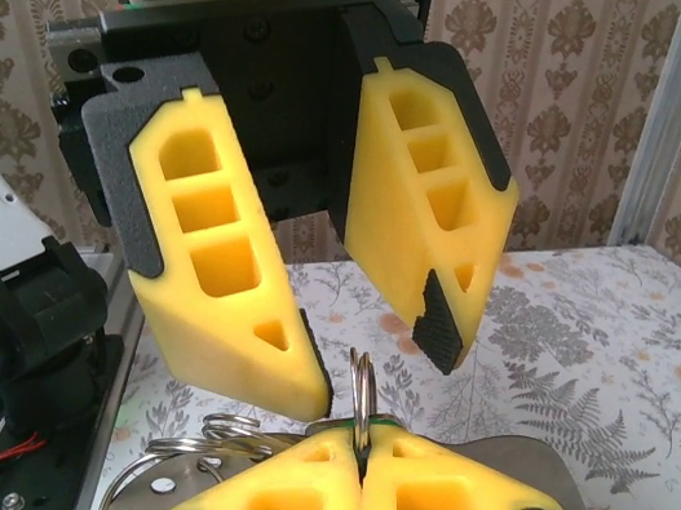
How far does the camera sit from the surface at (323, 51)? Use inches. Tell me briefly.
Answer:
Relative to the camera, the surface at (323, 51) sits at a depth of 5.1 inches.
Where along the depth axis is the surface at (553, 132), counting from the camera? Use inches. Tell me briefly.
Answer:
Looking through the camera, the surface at (553, 132) is about 28.5 inches away.
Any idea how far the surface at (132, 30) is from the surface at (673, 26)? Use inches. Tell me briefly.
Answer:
The 3D distance between the surface at (132, 30) and the surface at (673, 26) comes to 31.6 inches.
